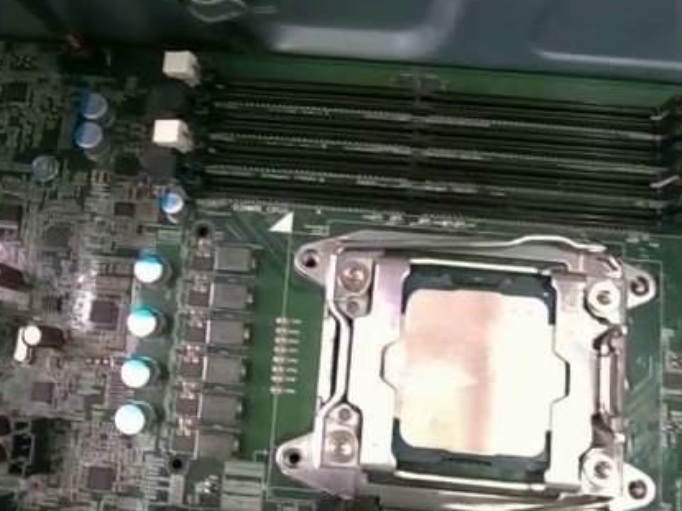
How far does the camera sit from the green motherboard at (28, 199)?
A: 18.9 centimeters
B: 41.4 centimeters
A
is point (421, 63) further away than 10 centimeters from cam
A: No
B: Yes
B
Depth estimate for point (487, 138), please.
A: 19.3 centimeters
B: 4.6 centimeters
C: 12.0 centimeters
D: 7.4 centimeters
A
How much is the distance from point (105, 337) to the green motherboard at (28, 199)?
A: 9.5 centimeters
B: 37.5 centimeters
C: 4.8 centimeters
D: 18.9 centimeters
C
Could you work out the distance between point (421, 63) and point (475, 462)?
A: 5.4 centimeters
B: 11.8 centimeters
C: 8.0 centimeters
B
